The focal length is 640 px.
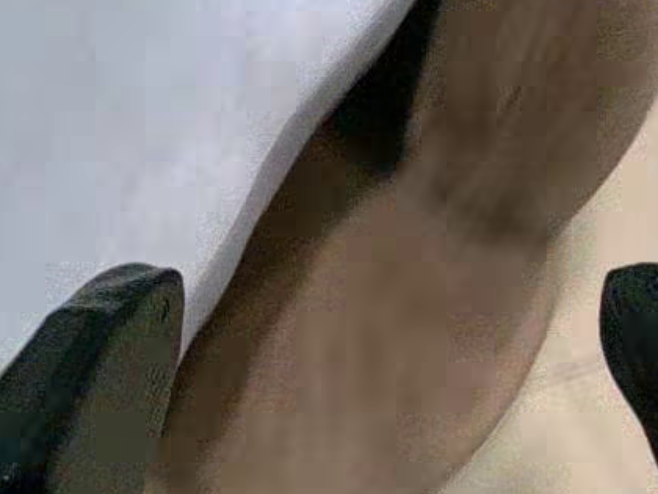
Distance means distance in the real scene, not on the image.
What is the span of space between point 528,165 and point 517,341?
0.445 ft

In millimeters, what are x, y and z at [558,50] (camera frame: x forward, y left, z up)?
(332, -122, 104)

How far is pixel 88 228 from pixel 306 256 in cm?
19.6

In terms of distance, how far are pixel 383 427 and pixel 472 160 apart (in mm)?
180

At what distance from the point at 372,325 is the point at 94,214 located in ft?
0.707

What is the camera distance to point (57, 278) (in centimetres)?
26.2

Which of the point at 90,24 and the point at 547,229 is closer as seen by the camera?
the point at 90,24

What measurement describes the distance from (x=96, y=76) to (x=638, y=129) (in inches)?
11.37

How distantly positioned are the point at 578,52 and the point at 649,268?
0.272m

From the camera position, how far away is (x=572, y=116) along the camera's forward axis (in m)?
0.349

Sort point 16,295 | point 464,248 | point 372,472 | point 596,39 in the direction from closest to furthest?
1. point 16,295
2. point 596,39
3. point 372,472
4. point 464,248

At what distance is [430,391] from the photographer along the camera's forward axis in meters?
0.420

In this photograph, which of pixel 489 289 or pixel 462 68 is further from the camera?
pixel 489 289

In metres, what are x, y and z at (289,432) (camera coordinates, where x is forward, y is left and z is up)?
(0.393, 0.024, -0.113)

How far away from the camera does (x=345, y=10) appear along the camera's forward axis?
0.316m

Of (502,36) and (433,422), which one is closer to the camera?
(502,36)

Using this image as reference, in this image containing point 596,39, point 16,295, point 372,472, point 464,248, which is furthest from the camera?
point 464,248

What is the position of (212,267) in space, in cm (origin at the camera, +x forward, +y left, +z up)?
(30.4, 5.5, -1.0)

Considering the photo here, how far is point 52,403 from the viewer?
0.064 meters

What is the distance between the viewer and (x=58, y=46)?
277 mm

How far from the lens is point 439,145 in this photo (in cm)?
42.7

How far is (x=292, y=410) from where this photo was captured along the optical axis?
39.7 centimetres

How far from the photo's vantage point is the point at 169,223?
11.19 inches
